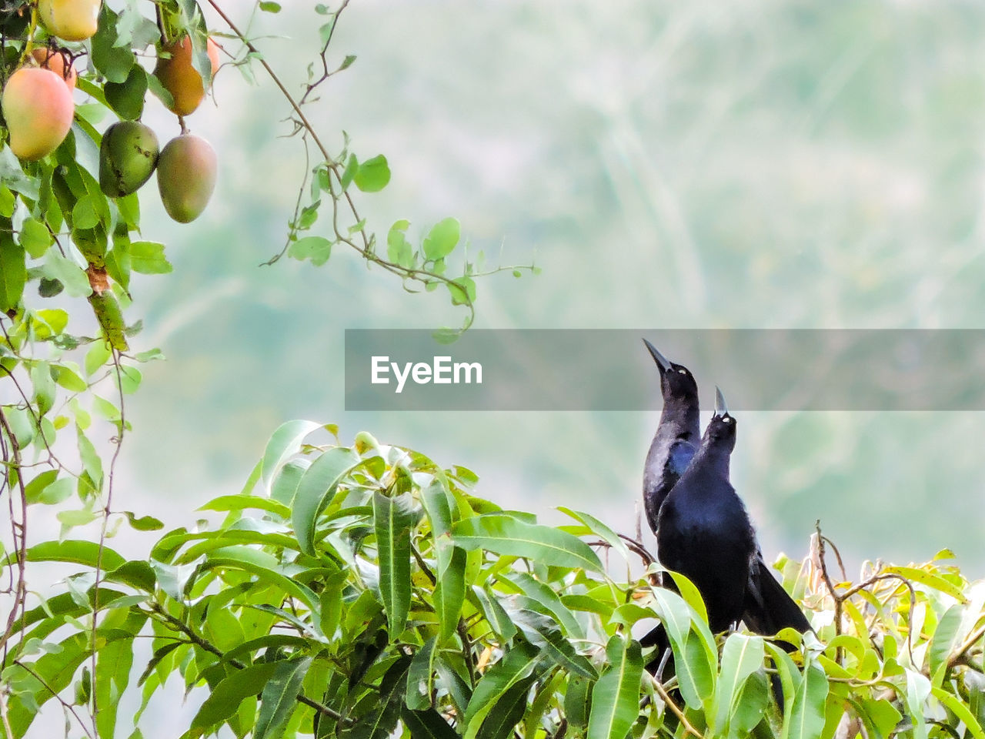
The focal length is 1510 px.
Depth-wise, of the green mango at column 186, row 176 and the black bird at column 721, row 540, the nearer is the green mango.
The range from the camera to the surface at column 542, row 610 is 4.3ft.
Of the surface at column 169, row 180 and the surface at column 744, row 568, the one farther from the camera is the surface at column 744, row 568.
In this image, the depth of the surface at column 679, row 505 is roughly 5.5ft.
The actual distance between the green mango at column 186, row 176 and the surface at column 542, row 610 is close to 1.6ft.
